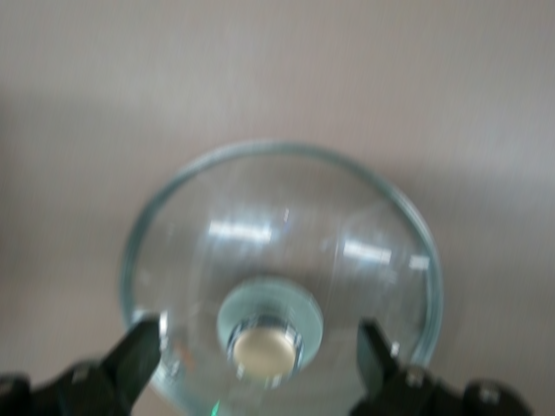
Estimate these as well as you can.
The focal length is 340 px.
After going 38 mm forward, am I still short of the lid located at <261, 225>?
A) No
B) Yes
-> B)
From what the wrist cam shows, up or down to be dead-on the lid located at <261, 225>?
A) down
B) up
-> B)
